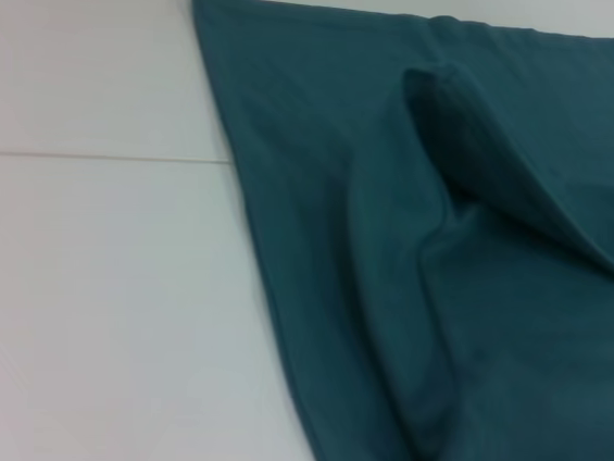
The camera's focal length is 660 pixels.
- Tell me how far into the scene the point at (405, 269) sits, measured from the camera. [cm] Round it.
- 29cm
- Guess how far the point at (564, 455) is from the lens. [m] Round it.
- 0.24m
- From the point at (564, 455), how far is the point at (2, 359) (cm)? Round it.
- 20cm
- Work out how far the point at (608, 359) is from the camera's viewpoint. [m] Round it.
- 0.28m
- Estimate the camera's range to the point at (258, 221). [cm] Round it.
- 30cm
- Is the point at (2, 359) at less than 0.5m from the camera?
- yes
